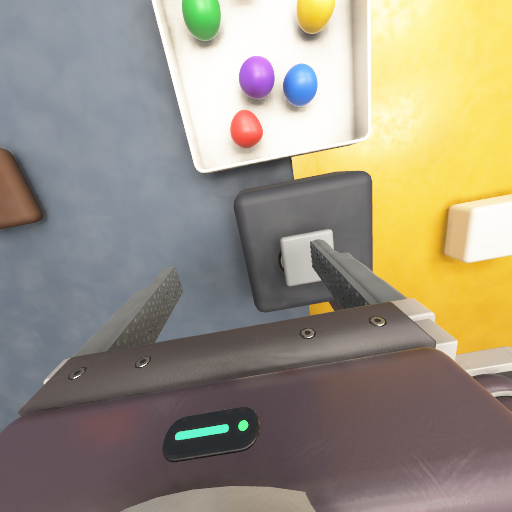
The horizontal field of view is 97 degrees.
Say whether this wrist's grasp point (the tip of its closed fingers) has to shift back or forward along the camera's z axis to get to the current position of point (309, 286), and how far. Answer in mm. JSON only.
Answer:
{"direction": "forward", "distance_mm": 97}

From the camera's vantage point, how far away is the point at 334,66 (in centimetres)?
28.0

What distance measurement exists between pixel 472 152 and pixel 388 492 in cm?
165.3

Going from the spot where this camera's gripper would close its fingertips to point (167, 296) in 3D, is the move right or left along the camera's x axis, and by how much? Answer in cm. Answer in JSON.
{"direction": "left", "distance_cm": 5.4}

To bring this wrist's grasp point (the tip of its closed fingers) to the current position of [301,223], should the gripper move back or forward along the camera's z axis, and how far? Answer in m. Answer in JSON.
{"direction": "forward", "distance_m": 0.069}

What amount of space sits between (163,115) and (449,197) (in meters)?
1.500

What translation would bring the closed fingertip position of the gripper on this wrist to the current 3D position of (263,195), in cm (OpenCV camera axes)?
(1.8, -7.6, 6.0)

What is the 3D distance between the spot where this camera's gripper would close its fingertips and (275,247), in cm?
8.6

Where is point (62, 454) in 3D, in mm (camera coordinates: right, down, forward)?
(-39, 40, 46)

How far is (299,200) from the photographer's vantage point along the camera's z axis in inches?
9.67

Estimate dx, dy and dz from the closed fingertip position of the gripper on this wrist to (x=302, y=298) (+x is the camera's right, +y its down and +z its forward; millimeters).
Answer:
(69, 46, 103)

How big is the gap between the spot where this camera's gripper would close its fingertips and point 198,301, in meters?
0.237

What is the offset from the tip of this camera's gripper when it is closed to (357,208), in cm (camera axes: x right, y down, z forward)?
(12.3, -6.2, 6.6)

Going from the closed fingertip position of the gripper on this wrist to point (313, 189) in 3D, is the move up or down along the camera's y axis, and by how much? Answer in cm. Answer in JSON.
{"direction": "up", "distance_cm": 8.2}

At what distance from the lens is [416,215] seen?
4.081 feet

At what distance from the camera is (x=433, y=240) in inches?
51.09

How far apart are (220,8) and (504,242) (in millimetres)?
1600

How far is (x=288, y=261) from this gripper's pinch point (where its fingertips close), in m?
0.085

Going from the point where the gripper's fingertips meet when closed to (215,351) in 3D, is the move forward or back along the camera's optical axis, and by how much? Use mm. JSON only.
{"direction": "back", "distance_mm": 119}

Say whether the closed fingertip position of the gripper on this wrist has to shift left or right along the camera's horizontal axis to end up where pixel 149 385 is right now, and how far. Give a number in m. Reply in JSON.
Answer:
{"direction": "left", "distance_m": 0.019}
